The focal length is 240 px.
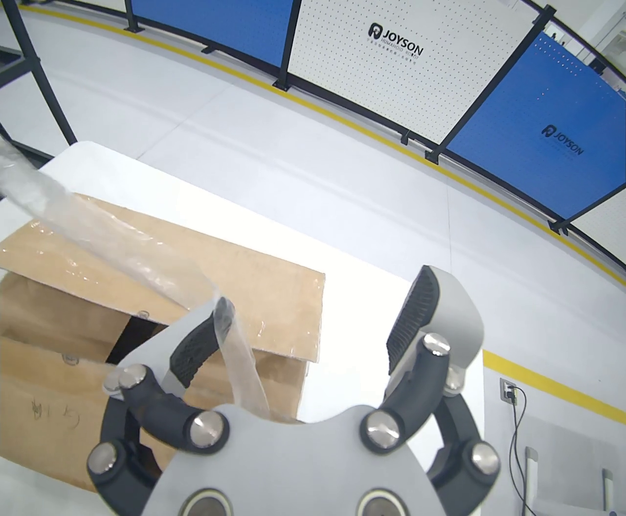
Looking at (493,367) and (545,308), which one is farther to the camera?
(545,308)

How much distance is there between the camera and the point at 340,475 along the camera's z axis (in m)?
0.050

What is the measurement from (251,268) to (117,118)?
68.73 inches

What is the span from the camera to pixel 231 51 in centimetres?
192.7

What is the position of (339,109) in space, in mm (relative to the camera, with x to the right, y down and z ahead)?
(331, -1360, 2058)

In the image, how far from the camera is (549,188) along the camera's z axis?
76.34 inches

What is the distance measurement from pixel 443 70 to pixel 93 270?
2.307 m

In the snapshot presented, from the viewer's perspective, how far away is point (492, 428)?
1.052 m

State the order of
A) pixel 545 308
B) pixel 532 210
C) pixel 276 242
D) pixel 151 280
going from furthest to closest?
pixel 532 210
pixel 545 308
pixel 276 242
pixel 151 280

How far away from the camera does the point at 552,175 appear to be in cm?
184.5

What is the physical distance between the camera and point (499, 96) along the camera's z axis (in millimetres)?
1576

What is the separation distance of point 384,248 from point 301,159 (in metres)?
0.823

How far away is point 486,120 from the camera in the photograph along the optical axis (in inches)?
68.26

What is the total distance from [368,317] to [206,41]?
2673 millimetres

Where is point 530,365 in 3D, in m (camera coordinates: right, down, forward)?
(1.339, 0.612, 1.285)

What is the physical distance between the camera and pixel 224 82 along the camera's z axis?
180.6cm

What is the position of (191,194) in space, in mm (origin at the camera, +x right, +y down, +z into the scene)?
(-231, -135, 485)

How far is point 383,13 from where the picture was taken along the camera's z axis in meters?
1.431

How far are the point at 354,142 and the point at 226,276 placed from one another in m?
1.930

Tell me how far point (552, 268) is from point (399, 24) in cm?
222.7

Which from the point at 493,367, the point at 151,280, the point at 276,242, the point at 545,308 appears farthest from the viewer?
the point at 545,308

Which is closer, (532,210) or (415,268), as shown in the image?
(415,268)
